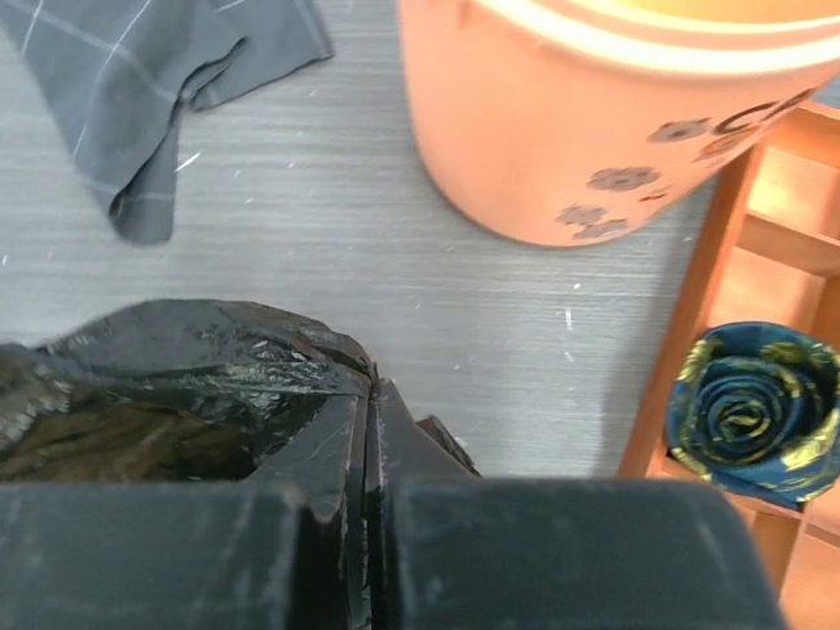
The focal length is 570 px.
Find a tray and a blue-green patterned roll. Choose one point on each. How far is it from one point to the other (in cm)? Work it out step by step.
Tray: at (817, 259), depth: about 37.1 cm
Blue-green patterned roll: at (763, 423), depth: about 32.2 cm
Difference in the image plane: about 12.2 cm
Depth difference = 37.1 - 32.2 = 4.9 cm
Total distance = sqrt(difference in the image plane^2 + depth difference^2) = sqrt(12.2^2 + 4.9^2) = 13.1 cm
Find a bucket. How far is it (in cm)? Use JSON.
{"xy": [588, 104], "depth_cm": 21.4}
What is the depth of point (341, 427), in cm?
10.6
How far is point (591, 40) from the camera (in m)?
0.180
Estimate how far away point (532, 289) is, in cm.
40.5
